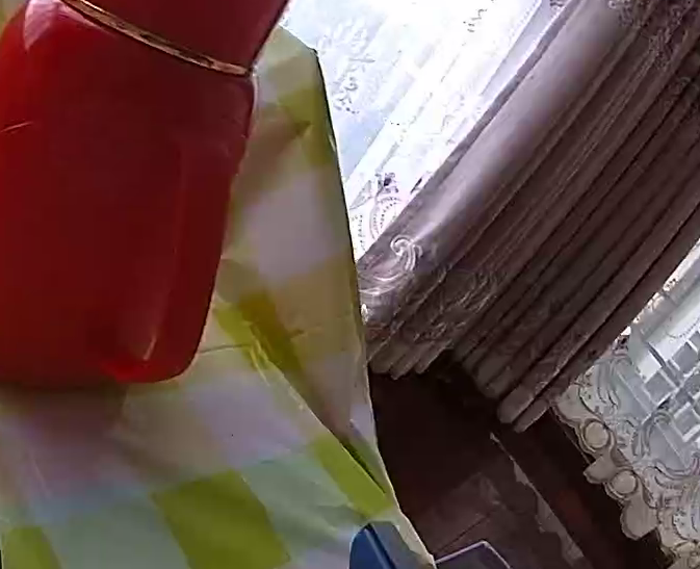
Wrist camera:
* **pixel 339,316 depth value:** 40 cm
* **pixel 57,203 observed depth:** 22 cm
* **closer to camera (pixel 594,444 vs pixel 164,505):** pixel 164,505
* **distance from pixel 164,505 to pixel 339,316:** 17 cm
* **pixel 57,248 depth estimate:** 23 cm
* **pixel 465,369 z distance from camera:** 199 cm
